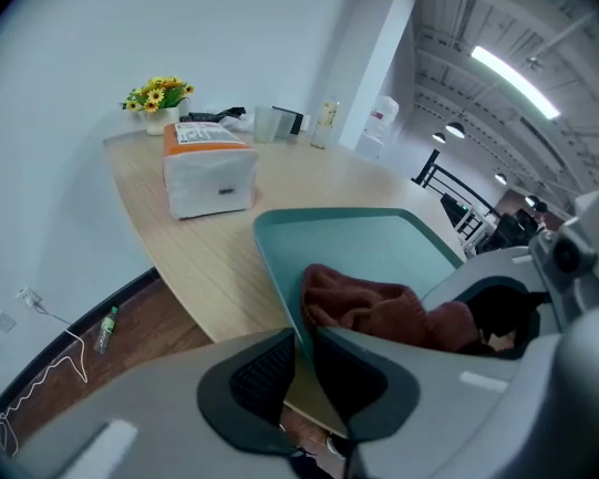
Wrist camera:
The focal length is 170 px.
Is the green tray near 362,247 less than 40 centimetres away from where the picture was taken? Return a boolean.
true
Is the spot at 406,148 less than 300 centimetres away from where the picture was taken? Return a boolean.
false
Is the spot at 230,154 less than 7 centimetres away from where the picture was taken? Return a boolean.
false
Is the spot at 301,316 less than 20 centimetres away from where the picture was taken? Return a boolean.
true
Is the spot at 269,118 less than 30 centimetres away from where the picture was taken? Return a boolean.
false
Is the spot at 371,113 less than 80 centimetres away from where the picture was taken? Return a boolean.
false
